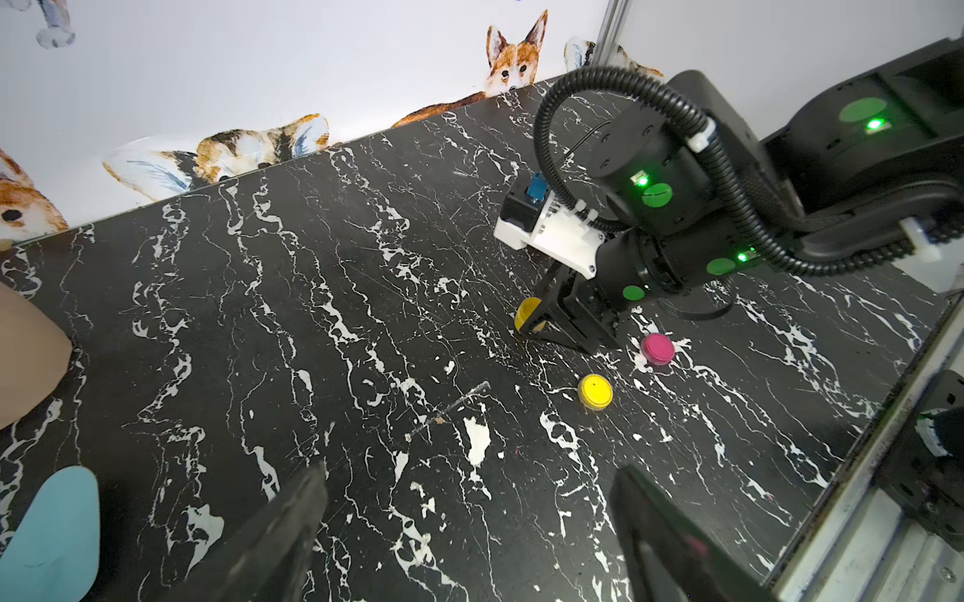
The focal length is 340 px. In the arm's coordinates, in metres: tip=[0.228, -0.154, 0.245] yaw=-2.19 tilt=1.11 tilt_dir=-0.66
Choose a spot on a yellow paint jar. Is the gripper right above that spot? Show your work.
Yellow paint jar: pixel (595, 391)
Spot straight below the gripper: (450, 534)
Offset right in the picture ≈ 0.148 m
Offset up in the picture ≈ 0.115 m
Picture right, in the arm's axes = (cos(yaw), sin(yaw)) = (cos(-2.19), sin(-2.19)) = (-0.580, -0.814)
Picture up, in the arm's axes = (-sin(yaw), cos(yaw)) = (0.814, -0.580)
Move = offset right · picture right + offset up · picture up = 0.148 · (-0.580, -0.814) + 0.115 · (0.814, -0.580) = (0.008, -0.187) m
New position = tip + move = (0.228, -0.154) + (0.008, -0.187) = (0.236, -0.341) m
Length of the move = √(0.008² + (-0.187)²) = 0.187 m
Lined up (within 0.02 m)? 0.187 ≥ 0.02, so no
